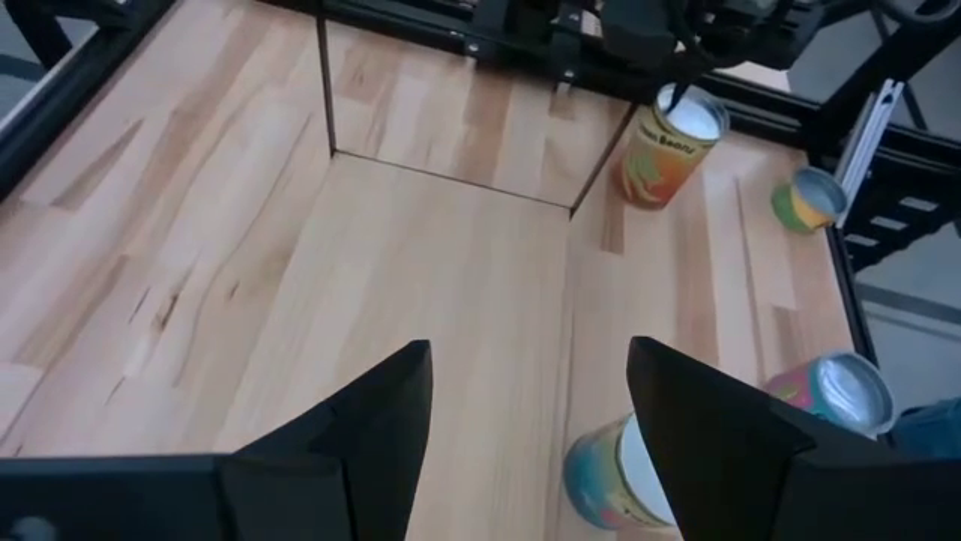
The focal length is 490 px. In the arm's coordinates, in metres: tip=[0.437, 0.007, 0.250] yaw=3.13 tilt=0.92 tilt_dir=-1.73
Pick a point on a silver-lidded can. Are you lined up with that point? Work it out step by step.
Silver-lidded can: pixel (835, 385)
Where the gripper would land if it went straight down: (432, 494)
Offset right in the picture ~ 0.296 m
Offset up in the picture ~ 0.081 m
Picture right, in the arm's axes = (cos(yaw), sin(yaw)) = (cos(3.13), sin(3.13)) = (-1.000, 0.012)
Picture up, in the arm's axes = (-sin(yaw), cos(yaw)) = (-0.012, -1.000)
Move = offset right * picture right + offset up * picture up = 0.296 * (-1.000, 0.012) + 0.081 * (-0.012, -1.000) = (-0.297, -0.077) m
New position = tip + move = (0.437, 0.007) + (-0.297, -0.077) = (0.140, -0.070) m
Distance to move = sqrt((-0.297)**2 + (-0.077)**2) = 0.307 m
Lined up (within 0.02 m)? 0.307 >= 0.02, so no
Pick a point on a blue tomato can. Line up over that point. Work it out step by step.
Blue tomato can: pixel (616, 493)
Where the gripper would land if it went straight down: (432, 494)
Offset right in the picture ~ 0.100 m
Offset up in the picture ~ -0.001 m
Picture right, in the arm's axes = (cos(yaw), sin(yaw)) = (cos(3.13), sin(3.13)) = (-1.000, 0.012)
Picture up, in the arm's axes = (-sin(yaw), cos(yaw)) = (-0.012, -1.000)
Move = offset right * picture right + offset up * picture up = 0.100 * (-1.000, 0.012) + (-0.001) * (-0.012, -1.000) = (-0.100, 0.002) m
New position = tip + move = (0.437, 0.007) + (-0.100, 0.002) = (0.337, 0.009) m
Distance to move = sqrt((-0.100)**2 + 0.002**2) = 0.100 m
Lined up before moving (within 0.02 m)? 0.100 >= 0.02, so no
